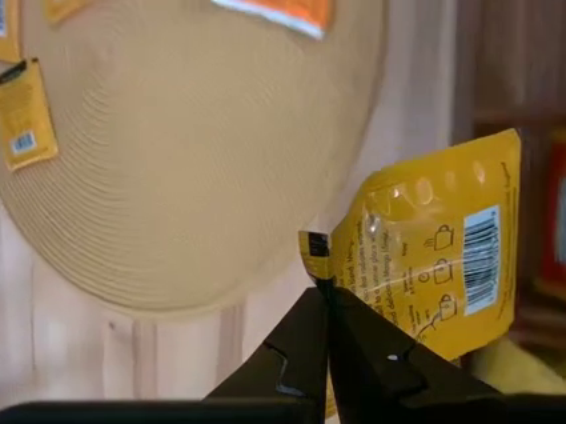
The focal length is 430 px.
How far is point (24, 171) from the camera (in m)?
0.352
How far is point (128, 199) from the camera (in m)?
0.301
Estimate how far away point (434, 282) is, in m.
0.129
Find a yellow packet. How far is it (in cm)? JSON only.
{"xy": [21, 112], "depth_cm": 33.2}
